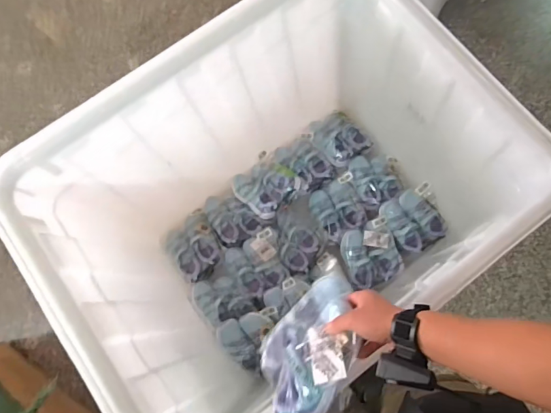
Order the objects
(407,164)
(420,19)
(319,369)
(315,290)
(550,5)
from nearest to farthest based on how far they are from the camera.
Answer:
(319,369)
(315,290)
(420,19)
(407,164)
(550,5)

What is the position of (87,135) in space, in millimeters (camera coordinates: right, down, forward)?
(-390, -150, 953)

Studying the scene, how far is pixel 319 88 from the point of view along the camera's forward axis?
1373mm

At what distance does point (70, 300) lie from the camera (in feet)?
2.714

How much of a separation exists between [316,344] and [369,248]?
74.3 cm

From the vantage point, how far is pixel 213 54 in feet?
3.140

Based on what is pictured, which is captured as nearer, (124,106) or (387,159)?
(124,106)

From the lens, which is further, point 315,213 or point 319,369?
point 315,213

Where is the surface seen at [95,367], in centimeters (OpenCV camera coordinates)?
(-30.5, 28.0, 78.2)

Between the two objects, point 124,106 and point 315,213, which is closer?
point 124,106

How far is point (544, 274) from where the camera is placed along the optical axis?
1.344 metres

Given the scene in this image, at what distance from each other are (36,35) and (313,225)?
54.81 inches

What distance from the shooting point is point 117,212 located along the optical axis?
1.177m

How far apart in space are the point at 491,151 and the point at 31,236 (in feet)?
3.150

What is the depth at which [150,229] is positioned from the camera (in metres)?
1.316

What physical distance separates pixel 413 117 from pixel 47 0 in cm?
162.1

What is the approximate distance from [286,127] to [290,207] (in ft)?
0.892

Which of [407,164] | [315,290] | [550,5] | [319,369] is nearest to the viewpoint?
[319,369]

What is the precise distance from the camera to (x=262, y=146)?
4.671 ft

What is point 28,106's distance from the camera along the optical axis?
5.799ft

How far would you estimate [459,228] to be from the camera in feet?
4.088

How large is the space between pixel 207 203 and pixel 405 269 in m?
0.693

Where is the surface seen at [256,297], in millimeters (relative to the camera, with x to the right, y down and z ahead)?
(-53, 288, 1361)
